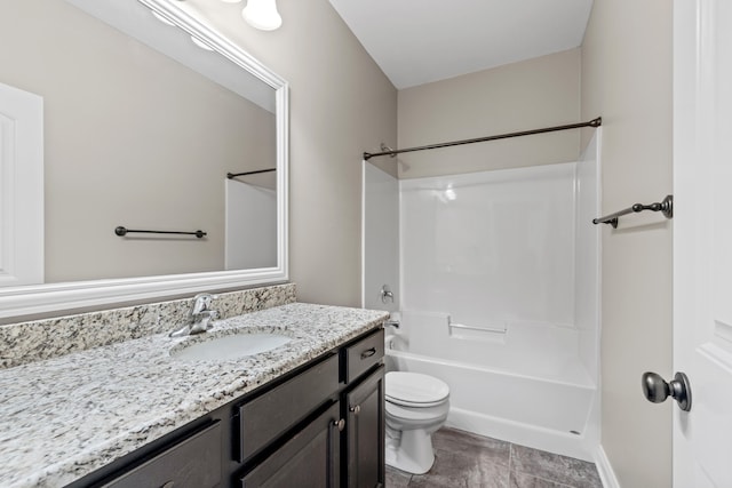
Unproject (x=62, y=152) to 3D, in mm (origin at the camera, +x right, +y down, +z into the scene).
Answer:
(-785, -237, 806)

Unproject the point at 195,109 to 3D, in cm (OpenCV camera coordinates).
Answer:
(-64, -50, 116)

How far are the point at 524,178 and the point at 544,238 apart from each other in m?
0.50

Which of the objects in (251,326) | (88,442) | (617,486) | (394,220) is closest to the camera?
(88,442)

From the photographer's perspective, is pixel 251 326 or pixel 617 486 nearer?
pixel 251 326

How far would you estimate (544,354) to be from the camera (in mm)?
2355

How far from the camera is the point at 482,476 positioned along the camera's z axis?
1.61 meters

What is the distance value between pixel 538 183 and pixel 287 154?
1983mm

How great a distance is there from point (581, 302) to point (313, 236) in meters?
1.89

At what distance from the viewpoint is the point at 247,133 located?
136cm

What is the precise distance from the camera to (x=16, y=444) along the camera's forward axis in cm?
42

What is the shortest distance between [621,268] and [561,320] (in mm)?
1161

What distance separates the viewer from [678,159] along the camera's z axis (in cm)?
59

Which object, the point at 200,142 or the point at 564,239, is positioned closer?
the point at 200,142

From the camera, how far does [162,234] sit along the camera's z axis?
1.03 m

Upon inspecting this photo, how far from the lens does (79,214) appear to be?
2.75 ft

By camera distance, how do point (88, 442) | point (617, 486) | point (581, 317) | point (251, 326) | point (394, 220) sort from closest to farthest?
point (88, 442) < point (251, 326) < point (617, 486) < point (581, 317) < point (394, 220)

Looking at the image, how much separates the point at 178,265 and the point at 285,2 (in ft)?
4.50

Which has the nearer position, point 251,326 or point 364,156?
point 251,326

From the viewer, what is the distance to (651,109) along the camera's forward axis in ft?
3.48

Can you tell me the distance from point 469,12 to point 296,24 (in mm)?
1097

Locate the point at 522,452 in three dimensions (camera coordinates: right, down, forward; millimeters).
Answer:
(901, 1201, 1798)

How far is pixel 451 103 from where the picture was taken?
2744mm
